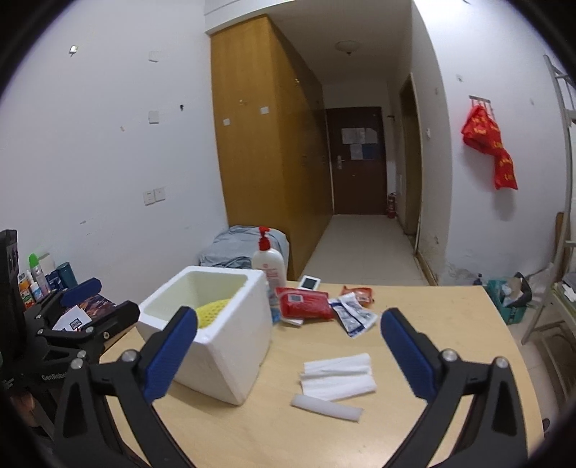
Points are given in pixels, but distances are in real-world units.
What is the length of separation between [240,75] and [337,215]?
10.245 ft

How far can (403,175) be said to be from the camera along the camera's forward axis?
2734 millimetres

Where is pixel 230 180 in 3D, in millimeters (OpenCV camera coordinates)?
(-500, -558, 1803)

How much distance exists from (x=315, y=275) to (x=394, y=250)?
3.557 feet

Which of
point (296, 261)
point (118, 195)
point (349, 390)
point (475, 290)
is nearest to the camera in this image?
point (349, 390)

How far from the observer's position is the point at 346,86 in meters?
3.15

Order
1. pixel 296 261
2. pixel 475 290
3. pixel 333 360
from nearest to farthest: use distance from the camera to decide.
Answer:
pixel 333 360, pixel 475 290, pixel 296 261

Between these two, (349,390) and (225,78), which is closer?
(349,390)

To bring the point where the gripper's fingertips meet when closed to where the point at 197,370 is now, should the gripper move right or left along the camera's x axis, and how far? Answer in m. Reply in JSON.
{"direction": "left", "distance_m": 0.129}

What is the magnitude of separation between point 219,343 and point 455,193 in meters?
1.61

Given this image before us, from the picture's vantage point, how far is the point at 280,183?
1677 mm

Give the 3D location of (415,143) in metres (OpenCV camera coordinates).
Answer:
(1.603, -1.287, 2.226)

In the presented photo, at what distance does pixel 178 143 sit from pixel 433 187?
2.07 m

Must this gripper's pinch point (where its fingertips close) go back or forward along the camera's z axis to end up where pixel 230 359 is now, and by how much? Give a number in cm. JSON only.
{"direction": "forward", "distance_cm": 12.6}

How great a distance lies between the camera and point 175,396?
0.930 feet

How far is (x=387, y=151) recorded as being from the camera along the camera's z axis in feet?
11.11

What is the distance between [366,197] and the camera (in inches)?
150.86

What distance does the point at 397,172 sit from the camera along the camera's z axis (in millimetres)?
3222

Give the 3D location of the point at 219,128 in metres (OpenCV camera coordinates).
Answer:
(-0.599, -1.004, 1.646)

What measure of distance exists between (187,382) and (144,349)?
31.5cm

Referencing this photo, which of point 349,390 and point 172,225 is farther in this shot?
point 172,225

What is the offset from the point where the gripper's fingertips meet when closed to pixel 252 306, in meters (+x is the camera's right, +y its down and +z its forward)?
(-0.056, 0.057, 0.196)

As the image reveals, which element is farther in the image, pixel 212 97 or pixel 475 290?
pixel 212 97

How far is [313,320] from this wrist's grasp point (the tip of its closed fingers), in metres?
0.37

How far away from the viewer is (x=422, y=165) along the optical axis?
1830mm

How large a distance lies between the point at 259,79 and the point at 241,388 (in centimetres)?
189.8

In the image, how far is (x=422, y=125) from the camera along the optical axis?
161.6 cm
